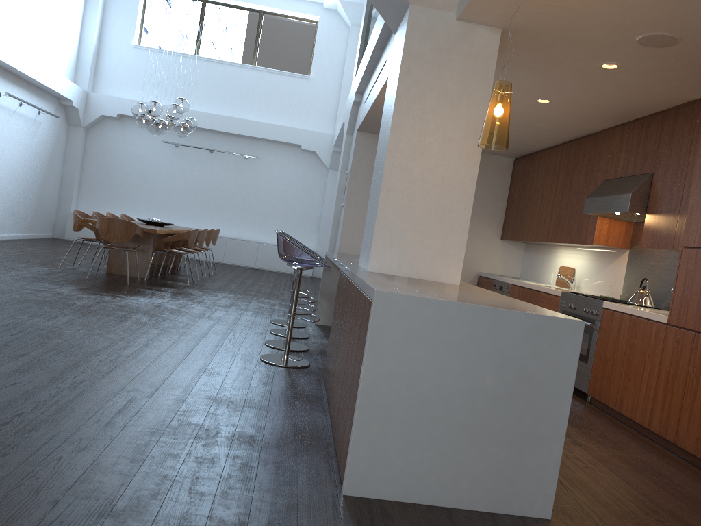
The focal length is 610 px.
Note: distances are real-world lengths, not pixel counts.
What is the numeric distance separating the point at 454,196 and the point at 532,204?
4.00 m

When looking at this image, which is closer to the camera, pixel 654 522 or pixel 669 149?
pixel 654 522

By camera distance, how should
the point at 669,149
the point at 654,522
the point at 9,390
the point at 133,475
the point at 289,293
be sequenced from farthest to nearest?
the point at 289,293 > the point at 669,149 > the point at 9,390 > the point at 654,522 > the point at 133,475

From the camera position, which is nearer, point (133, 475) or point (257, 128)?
point (133, 475)

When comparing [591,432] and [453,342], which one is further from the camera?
[591,432]

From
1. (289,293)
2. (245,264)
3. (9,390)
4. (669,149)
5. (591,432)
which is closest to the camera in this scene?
(9,390)

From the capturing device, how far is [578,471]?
10.7 ft

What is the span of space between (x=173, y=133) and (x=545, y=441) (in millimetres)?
13066

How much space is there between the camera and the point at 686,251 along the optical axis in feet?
13.3

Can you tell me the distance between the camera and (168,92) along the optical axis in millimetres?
14008

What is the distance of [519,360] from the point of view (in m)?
2.54

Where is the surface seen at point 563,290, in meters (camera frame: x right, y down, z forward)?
(2.13, 0.28, 6.07)

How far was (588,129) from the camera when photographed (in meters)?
6.13

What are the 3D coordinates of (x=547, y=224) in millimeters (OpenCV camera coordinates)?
(2268, -444, 6971)

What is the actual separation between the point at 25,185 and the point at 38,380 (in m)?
10.0

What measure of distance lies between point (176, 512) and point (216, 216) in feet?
41.1

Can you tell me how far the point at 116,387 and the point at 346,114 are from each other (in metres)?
7.30

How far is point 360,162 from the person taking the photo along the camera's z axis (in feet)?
27.2

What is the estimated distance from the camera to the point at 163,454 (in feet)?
8.62

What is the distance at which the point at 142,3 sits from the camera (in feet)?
46.3

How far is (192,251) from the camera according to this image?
9727 mm

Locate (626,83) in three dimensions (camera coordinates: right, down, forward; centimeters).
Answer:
(205, -133, 452)

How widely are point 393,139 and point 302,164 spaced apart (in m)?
10.8
